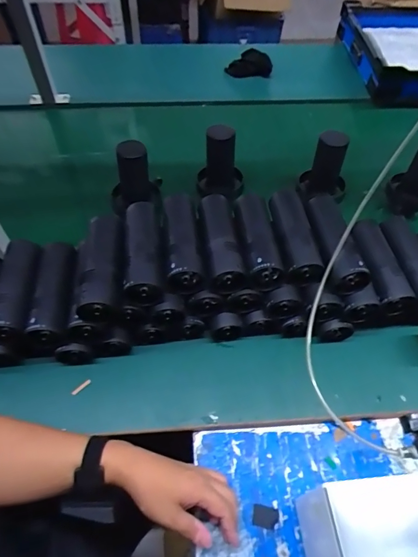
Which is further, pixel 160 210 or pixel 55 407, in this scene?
pixel 160 210

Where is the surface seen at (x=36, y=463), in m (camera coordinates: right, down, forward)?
(-0.198, 0.213, 0.441)

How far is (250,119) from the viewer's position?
1096mm

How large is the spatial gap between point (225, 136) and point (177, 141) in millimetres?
654

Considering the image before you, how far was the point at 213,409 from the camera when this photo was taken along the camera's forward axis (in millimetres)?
569

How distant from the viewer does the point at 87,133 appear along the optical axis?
116.0 centimetres

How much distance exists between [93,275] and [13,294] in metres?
0.14

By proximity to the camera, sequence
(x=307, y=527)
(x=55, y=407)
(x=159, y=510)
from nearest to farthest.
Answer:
(x=159, y=510) → (x=307, y=527) → (x=55, y=407)

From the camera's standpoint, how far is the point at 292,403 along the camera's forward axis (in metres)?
0.57

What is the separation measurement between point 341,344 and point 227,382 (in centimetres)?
19.9

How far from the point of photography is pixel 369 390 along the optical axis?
1.948ft

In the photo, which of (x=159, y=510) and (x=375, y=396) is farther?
(x=375, y=396)

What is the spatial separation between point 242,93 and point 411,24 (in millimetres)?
699

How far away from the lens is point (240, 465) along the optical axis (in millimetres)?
542

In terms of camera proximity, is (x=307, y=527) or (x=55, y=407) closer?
(x=307, y=527)

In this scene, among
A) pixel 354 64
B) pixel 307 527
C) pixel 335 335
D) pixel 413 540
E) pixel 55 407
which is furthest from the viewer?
pixel 354 64

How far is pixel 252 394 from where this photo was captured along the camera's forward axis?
1.909 ft

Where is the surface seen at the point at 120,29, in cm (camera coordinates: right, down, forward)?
(-40.1, -113.4, 174.3)

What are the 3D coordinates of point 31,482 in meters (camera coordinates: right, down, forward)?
(-0.202, 0.232, 0.435)

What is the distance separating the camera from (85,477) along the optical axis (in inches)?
17.69

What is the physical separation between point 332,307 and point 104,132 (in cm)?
91.7

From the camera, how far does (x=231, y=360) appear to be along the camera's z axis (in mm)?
612

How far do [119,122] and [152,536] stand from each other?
120.2cm
